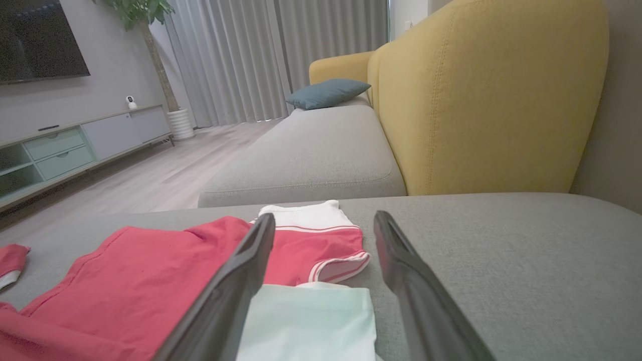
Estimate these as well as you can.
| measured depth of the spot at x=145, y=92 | 2959 millimeters. |
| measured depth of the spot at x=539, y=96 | 396 millimeters. |
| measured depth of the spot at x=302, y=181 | 613 millimeters. |
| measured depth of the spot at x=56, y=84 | 2043 millimeters. |
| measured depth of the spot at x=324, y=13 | 3123 millimeters. |
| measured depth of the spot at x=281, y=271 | 262 millimeters. |
